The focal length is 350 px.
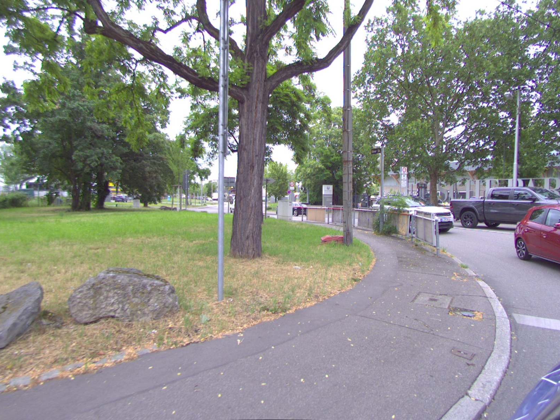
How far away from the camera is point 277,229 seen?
1292 cm

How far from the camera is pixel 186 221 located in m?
16.2

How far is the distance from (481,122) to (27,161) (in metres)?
36.7

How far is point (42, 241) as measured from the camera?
8918 millimetres

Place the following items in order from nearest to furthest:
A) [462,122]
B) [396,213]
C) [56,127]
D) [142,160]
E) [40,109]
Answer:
[40,109], [396,213], [56,127], [142,160], [462,122]

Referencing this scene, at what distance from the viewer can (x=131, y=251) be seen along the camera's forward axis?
775 centimetres

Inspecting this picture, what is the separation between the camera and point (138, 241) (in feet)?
30.8

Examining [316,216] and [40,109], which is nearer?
[40,109]

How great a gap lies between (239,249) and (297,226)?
696 cm

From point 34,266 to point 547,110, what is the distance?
27.2 meters

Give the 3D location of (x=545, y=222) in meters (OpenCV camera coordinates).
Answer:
(6.38, 0.28, 8.47)

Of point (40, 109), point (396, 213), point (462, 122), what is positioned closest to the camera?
point (40, 109)

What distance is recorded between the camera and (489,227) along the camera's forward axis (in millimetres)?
16569

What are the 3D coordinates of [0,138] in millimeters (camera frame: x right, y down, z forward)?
(-18486, -4533, 22607)

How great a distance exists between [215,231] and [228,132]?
313 inches

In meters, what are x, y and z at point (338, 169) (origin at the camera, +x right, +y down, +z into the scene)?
(7.39, -4.98, 44.07)

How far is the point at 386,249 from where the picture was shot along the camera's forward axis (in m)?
9.96

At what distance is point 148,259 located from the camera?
23.3 feet

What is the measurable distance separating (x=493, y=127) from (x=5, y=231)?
32.9m

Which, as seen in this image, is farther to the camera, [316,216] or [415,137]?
[415,137]

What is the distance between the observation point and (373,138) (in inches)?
1406

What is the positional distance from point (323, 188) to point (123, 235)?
108ft

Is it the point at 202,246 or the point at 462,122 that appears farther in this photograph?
the point at 462,122
